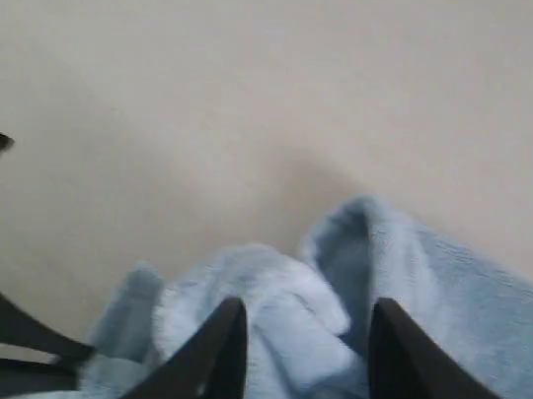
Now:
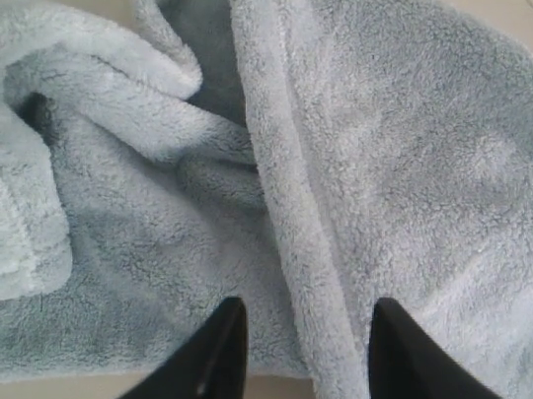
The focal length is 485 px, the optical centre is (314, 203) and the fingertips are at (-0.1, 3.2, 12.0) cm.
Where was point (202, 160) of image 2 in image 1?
[331, 389]
